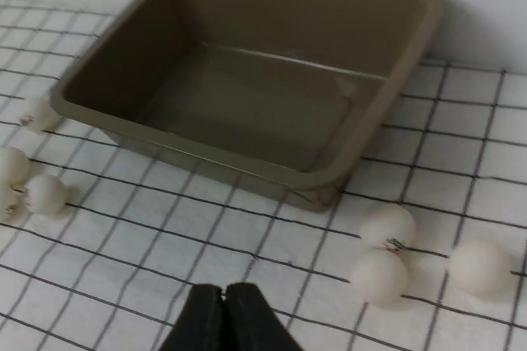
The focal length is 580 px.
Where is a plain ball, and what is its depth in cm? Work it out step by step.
Pixel: (378, 279)
Opposite edges: (364, 300), (393, 254)
Size in the image = sqrt((393 - 364)**2 + (300 - 254)**2) = 54 px
Actual size ~ 3.9 cm
Depth = focal length * actual size / size in the image = 580 * 3.9 / 54 = 41.9 cm
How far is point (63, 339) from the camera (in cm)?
47.8
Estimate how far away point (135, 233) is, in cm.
52.2
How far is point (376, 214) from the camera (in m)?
0.43
